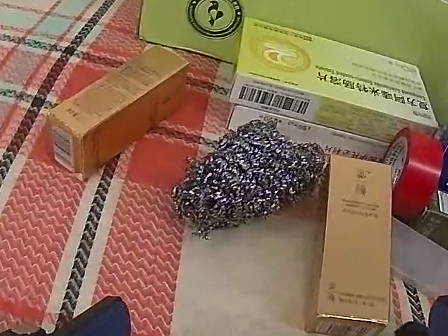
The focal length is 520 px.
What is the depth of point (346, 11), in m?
0.31
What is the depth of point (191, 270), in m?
0.22
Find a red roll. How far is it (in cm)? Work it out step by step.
Pixel: (412, 157)
Endpoints: (398, 217), (422, 132)
Apparent size = √((422 - 398)² + (217 - 132)²) = 88 px
True size ≈ 4.6 cm
Distance from the camera = focal length · true size / apparent size = 520 · 4.6 / 88 = 27.2 cm
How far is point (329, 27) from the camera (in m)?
0.32
